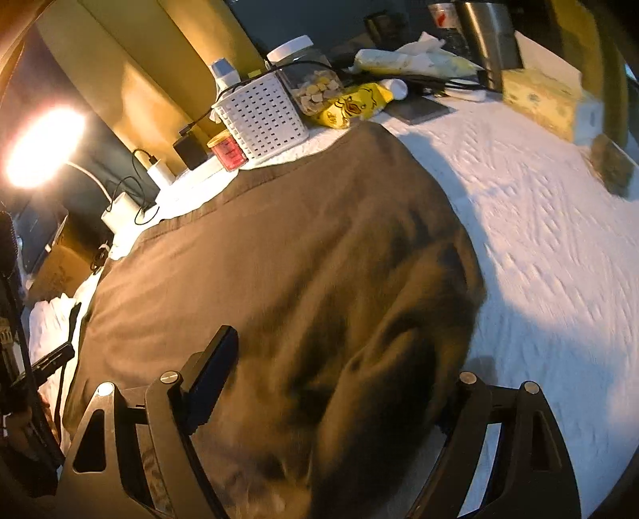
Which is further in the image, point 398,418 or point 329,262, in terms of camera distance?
point 329,262

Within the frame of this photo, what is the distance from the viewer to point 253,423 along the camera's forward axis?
11.1cm

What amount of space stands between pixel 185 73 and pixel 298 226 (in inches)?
15.51

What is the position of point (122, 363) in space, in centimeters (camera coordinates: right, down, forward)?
(-20.6, 11.0, 18.3)

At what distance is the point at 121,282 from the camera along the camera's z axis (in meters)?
0.290

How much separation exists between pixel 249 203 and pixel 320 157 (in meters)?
0.089

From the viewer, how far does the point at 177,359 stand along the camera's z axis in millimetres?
159

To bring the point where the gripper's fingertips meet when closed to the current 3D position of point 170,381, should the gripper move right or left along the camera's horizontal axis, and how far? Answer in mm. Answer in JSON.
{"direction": "left", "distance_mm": 52}

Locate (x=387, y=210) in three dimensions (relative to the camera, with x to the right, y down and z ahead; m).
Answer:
(0.048, -0.034, 0.161)

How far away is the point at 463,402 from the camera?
62mm

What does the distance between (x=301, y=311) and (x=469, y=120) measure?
273 millimetres

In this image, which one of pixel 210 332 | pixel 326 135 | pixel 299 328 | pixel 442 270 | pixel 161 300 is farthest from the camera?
pixel 326 135

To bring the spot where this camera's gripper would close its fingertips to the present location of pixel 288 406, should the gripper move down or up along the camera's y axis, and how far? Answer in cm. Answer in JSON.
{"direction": "down", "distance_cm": 3.9}

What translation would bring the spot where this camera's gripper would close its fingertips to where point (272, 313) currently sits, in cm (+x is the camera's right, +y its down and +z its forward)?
(-2.9, -0.2, 2.3)

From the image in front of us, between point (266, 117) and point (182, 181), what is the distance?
214 millimetres

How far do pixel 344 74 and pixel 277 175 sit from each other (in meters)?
0.196

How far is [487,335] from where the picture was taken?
0.317 feet

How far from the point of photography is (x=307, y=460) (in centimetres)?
8.9

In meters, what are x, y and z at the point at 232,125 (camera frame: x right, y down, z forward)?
(-0.117, -0.185, 0.289)

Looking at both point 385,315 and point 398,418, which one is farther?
point 385,315

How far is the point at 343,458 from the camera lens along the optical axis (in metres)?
0.075

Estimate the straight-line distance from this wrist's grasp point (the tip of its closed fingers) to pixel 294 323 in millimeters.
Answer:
19

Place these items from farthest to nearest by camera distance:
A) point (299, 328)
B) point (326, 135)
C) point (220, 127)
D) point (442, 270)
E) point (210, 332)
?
point (220, 127)
point (326, 135)
point (210, 332)
point (299, 328)
point (442, 270)

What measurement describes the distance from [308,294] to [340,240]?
0.139 ft

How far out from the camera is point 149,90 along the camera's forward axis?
276 millimetres

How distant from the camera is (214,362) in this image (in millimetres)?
83

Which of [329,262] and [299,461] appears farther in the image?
[329,262]
